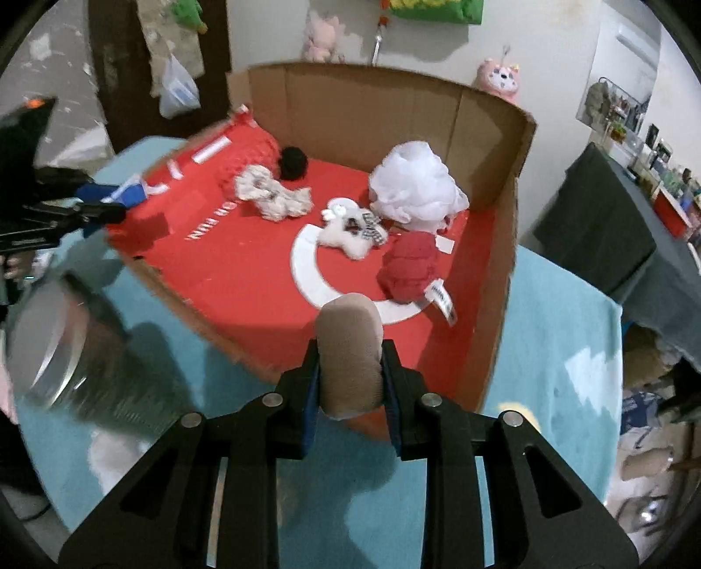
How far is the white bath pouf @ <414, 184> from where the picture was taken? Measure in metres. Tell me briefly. Estimated at 0.220 m.
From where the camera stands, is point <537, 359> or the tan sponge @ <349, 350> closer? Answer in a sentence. Pretty sure it's the tan sponge @ <349, 350>.
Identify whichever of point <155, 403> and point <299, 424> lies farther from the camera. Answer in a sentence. Point <155, 403> is more distant.
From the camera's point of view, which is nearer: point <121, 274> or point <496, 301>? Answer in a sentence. Point <496, 301> sits closer.
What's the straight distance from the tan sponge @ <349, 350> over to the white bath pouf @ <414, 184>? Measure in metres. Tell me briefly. Close to 0.172 m.
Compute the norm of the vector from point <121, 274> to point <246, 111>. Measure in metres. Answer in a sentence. I get 0.261 m.
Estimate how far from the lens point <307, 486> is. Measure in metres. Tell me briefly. Somewhere near 0.129 m.
